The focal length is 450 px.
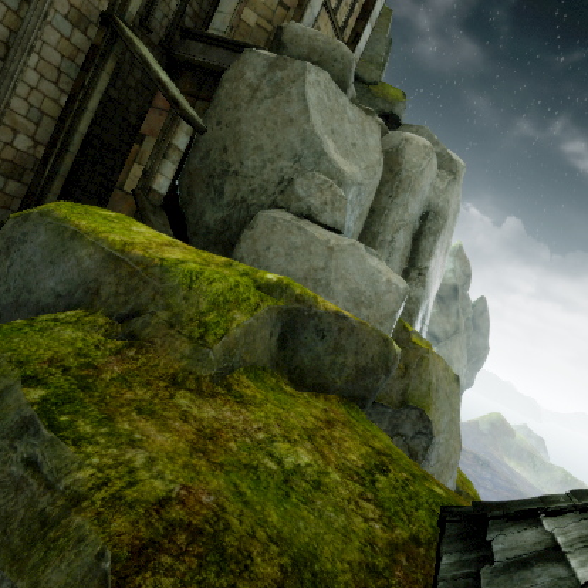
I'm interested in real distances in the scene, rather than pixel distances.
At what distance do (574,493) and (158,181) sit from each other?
33.6 feet

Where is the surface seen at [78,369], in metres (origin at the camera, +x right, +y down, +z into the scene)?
(-1.67, 0.60, 3.73)

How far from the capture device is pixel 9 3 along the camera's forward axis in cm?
1062

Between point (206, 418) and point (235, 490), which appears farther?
point (206, 418)

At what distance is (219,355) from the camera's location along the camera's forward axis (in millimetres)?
4408

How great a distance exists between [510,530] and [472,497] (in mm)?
14948

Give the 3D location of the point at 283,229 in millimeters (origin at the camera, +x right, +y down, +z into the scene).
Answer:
(-202, -1497, 10772)

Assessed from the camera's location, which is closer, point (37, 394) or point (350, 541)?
point (350, 541)

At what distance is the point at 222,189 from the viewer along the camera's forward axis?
1238 centimetres

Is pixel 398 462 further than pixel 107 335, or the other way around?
pixel 398 462

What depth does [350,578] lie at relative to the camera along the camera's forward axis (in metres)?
2.73

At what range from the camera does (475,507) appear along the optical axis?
142 inches

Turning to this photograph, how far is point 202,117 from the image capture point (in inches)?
524

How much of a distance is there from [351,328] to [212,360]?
2.21 meters

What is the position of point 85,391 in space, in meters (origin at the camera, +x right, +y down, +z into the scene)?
(-1.50, 0.72, 3.47)

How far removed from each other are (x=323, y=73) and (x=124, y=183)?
6213 millimetres

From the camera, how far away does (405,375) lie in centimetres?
1397

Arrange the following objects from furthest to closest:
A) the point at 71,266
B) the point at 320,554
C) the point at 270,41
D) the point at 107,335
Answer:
the point at 270,41
the point at 71,266
the point at 107,335
the point at 320,554

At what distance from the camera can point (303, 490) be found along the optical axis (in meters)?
3.33

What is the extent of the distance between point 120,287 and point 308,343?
2.24 metres

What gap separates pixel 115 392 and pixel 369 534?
217 cm

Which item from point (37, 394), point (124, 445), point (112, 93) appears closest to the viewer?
point (124, 445)

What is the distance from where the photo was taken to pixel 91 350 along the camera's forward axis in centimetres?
411
